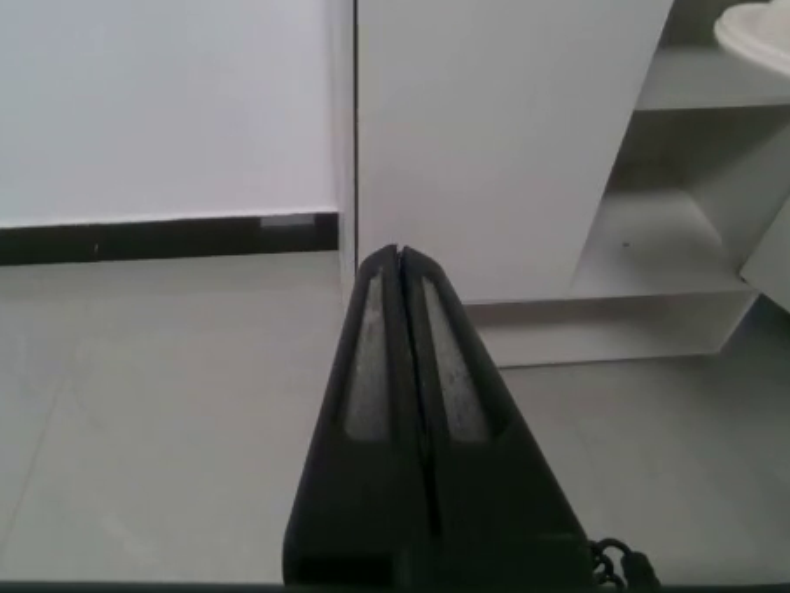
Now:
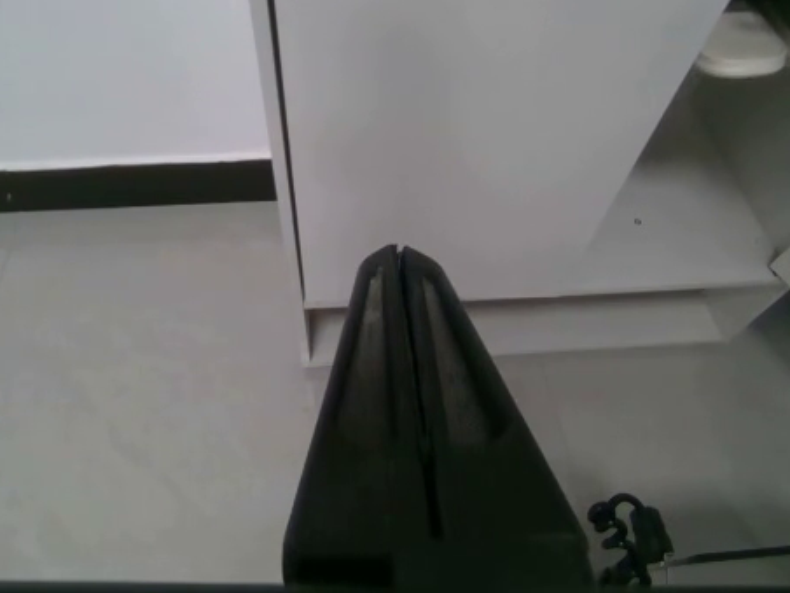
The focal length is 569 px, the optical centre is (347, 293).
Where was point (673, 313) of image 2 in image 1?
[665, 328]
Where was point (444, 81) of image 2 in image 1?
[471, 110]
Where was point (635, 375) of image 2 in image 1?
[638, 379]
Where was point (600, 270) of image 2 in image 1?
[597, 279]
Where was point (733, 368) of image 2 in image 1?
[722, 373]
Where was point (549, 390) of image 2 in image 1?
[565, 393]
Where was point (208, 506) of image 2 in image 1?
[274, 489]
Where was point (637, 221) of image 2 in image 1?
[623, 243]
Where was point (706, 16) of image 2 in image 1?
[647, 61]
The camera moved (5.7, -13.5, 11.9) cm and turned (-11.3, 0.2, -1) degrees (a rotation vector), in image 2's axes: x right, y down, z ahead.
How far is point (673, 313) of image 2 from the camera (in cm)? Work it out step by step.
Same point in image 1: (665, 328)
Lens distortion: small
With the camera's turn undone = (665, 328) rotated by (11.3, -0.2, 1) degrees = (665, 221)
Parallax in y = 221 − 313 = -92 px
Pixels from centre = 221 − 293 = -72 px
Depth = (focal length × move down − pixels from centre × move ahead) ÷ parallax = (569 × (-13.5) − (-72) × 11.9) ÷ (-92) = (-7681.5 − (-856.8)) ÷ (-92) = -6824.7 ÷ (-92) = 74.2 cm
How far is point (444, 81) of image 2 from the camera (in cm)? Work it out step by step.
Same point in image 1: (471, 110)
Lens distortion: small
With the camera's turn undone = (471, 110) rotated by (11.3, -0.2, 1) degrees = (484, -21)
Parallax in y = -21 − 81 = -102 px
Pixels from centre = -21 − 293 = -314 px
Depth = (focal length × move down − pixels from centre × move ahead) ÷ parallax = (569 × (-13.5) − (-314) × 11.9) ÷ (-102) = (-7681.5 − (-3736.6)) ÷ (-102) = -3944.9 ÷ (-102) = 38.7 cm
